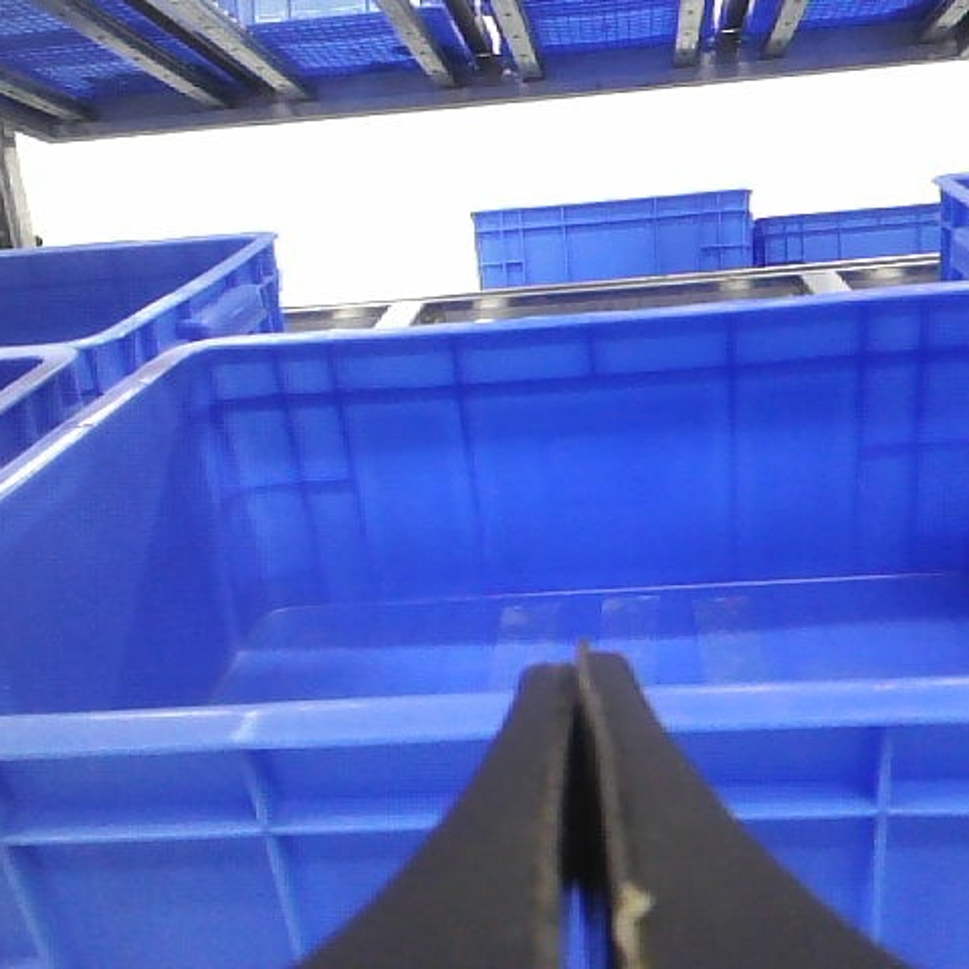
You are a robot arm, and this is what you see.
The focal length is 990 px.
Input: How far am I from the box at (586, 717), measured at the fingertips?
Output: Approximately 20 millimetres.
